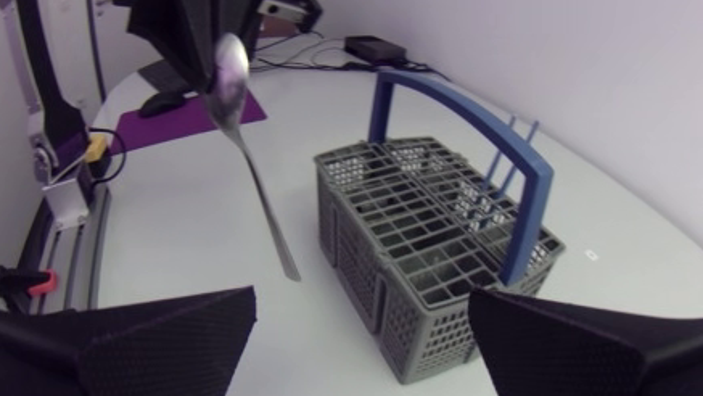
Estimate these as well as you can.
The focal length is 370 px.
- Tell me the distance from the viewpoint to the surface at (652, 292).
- That's 36.2cm.
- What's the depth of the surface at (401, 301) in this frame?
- 25.7cm from the camera.
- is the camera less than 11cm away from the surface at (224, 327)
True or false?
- True
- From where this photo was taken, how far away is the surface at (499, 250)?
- It's roughly 26.9cm from the lens.
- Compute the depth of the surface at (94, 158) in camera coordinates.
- I'd estimate 53.1cm.
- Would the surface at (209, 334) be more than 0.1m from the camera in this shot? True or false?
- False
